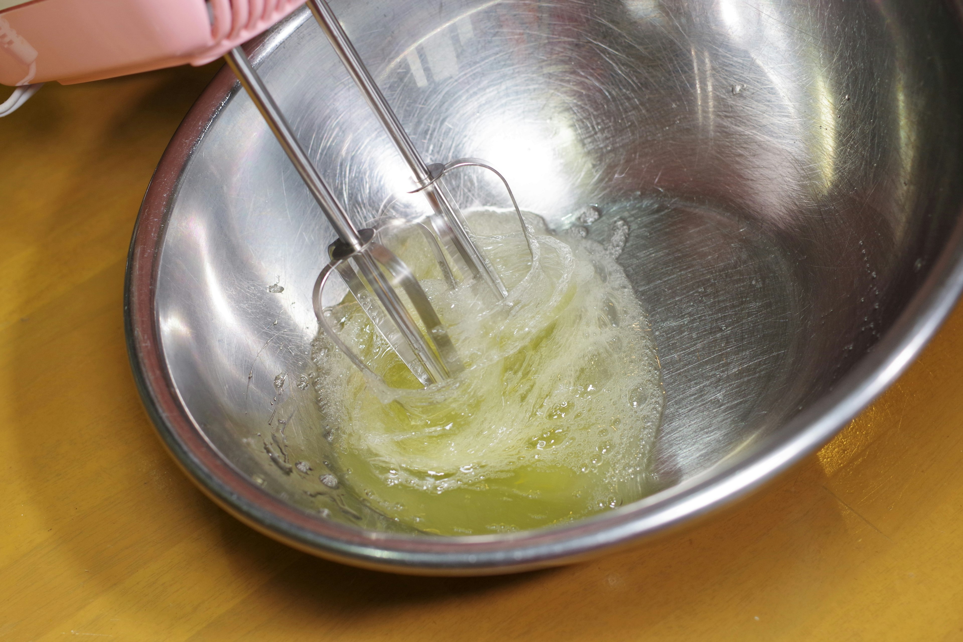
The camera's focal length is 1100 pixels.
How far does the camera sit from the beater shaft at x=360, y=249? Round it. Depth: 39 centimetres.
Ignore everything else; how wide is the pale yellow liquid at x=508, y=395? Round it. 12 centimetres wide.
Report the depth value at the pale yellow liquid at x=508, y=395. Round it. The camera is 44 centimetres from the pale yellow liquid at x=508, y=395.
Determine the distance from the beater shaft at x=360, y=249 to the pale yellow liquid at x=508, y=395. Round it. Looks like 9 centimetres.
